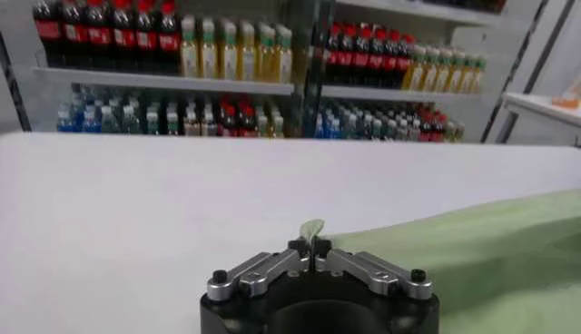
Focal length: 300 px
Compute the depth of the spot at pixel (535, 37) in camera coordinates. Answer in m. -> Around 2.087 m
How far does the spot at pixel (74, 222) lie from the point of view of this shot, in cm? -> Around 30.4 cm
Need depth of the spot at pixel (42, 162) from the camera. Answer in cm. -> Around 38.3 cm
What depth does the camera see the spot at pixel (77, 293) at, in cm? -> Around 24.0 cm
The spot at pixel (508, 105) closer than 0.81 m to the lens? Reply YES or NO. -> NO
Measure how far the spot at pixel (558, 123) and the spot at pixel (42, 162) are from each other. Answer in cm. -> Around 154.5 cm
